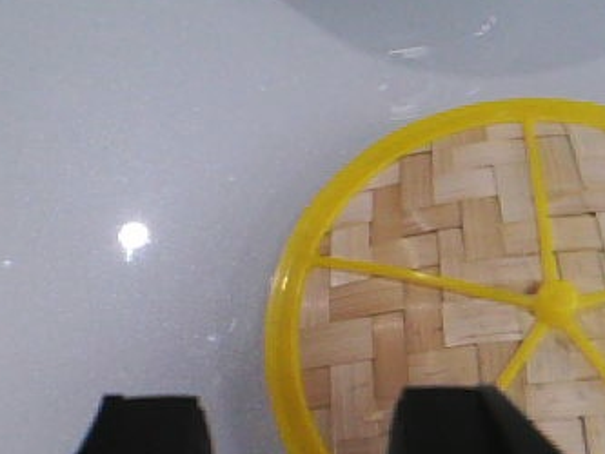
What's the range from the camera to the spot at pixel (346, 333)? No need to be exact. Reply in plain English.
Measured from the camera, the spot at pixel (346, 333) is 35 cm away.

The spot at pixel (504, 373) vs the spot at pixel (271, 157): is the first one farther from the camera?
No.

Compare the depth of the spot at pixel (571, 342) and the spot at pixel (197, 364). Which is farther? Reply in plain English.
Between the spot at pixel (197, 364) and the spot at pixel (571, 342), the one that lies farther from the camera is the spot at pixel (197, 364).

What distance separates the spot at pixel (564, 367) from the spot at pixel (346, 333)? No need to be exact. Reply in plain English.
The real-world distance between the spot at pixel (564, 367) and the spot at pixel (346, 333) is approximately 8 cm.

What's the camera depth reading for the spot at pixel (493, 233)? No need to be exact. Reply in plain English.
The image puts the spot at pixel (493, 233) at a depth of 36 cm.

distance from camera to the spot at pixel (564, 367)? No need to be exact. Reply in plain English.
From the lens, the spot at pixel (564, 367) is about 32 cm away.

